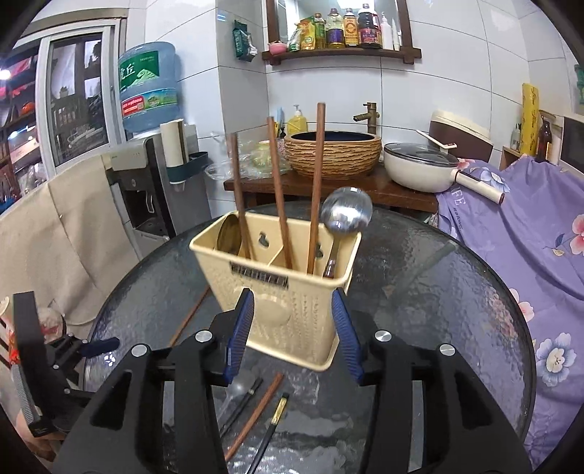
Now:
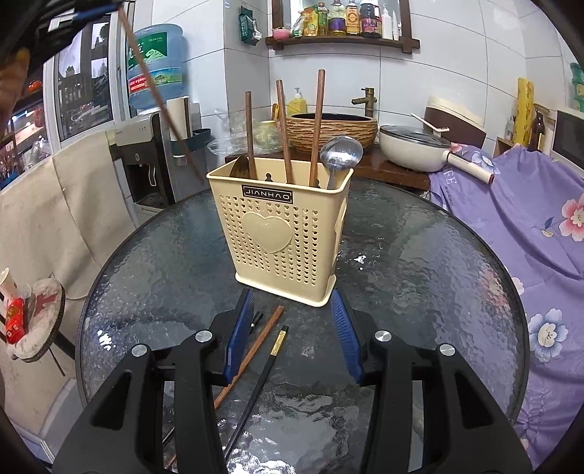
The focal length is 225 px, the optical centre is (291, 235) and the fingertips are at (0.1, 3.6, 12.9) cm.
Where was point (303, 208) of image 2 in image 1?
[302, 294]
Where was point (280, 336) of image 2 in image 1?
[281, 405]
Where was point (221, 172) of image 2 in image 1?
[209, 236]
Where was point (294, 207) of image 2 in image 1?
[290, 291]
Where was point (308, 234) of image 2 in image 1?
[308, 315]
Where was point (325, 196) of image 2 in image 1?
[326, 287]
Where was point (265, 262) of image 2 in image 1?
[262, 331]
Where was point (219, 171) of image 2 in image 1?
[206, 235]
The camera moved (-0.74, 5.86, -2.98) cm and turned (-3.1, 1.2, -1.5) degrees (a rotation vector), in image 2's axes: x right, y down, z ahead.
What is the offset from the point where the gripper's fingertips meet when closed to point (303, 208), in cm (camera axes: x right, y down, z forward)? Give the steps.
In image 1: (302, 294)
Lens distortion: small
Corrected for the turn = (302, 294) rotated by (3.1, -1.2, 1.5) degrees = (296, 281)
Parallax in y = 281 - 208 = 73 px
Pixels from centre = 281 - 235 = 46 px
Depth = (focal length * move down - pixels from centre * move ahead) / parallax = (225 * 5.86 - 46 * (-2.98)) / 73 = (1318.5 - (-137.08)) / 73 = 1455.58 / 73 = 19.9 cm
Right of the camera = (x - centre x) * depth / focal length = (303 - 291) * 19.9 / 225 = 1.1 cm
Down from the camera = (y - centre y) * depth / focal length = (208 - 235) * 19.9 / 225 = -2.4 cm
From the fingertips = (right, down, depth) - fingertips = (1.1, -2.4, 19.9) - (0.1, 3.6, 12.9) = (1.0, -6.0, 7.0) cm
If I closed now, would that point be between the fingertips? no
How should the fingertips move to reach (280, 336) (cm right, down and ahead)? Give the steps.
In image 1: (281, 405)
Lens distortion: too large to triangulate
Estimated depth ≈ 23.0 cm
Right of the camera ≈ -1.2 cm
Down from the camera ≈ 11.2 cm
From the fingertips = (right, down, depth) - fingertips = (-1.2, 11.2, 23.0) - (0.1, 3.6, 12.9) = (-1.3, 7.6, 10.1) cm
If I closed now, would that point be between the fingertips? no
